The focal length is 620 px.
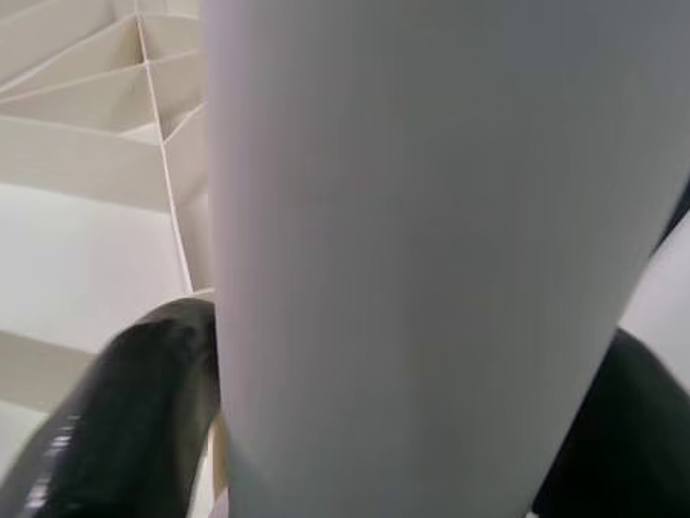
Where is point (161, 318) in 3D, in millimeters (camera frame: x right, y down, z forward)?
(-22, 7, 74)

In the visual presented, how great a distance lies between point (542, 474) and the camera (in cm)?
6.7

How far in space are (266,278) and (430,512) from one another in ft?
0.092

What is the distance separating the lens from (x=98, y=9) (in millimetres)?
436

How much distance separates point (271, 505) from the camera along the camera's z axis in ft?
0.217

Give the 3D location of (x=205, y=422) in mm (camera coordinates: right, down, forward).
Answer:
(-17, 20, 74)

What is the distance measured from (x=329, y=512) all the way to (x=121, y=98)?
309 millimetres

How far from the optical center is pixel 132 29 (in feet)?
1.254

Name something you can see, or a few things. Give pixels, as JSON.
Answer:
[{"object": "close white leg", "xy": [459, 208]}]

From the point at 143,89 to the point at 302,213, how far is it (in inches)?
12.65

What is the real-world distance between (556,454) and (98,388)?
0.162ft

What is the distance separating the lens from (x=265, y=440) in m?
0.063

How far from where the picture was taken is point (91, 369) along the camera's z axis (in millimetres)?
66

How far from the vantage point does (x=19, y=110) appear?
285 mm

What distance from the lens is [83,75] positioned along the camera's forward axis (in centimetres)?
33.7
